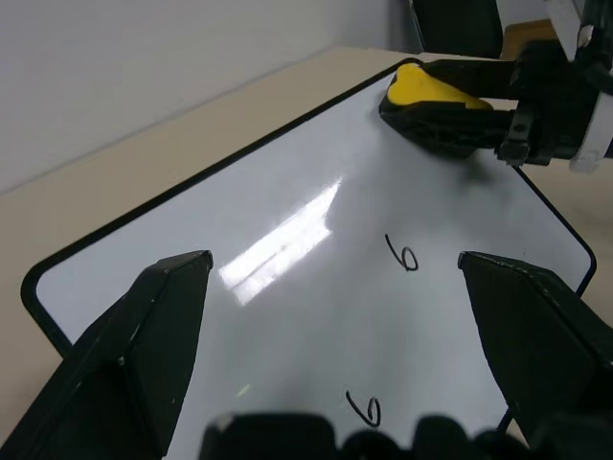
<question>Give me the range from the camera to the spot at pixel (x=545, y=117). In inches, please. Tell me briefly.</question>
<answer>The depth is 7.8 inches.</answer>
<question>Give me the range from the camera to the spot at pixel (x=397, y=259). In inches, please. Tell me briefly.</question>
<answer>The depth is 7.8 inches.</answer>
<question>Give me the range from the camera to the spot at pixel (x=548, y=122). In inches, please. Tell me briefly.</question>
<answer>The depth is 7.8 inches.</answer>
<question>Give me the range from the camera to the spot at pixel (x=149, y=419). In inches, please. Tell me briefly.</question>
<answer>The depth is 2.6 inches.</answer>
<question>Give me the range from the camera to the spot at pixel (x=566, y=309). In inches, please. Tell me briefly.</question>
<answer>The depth is 2.7 inches.</answer>
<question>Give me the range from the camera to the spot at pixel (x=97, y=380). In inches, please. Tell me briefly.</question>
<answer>The depth is 2.2 inches.</answer>
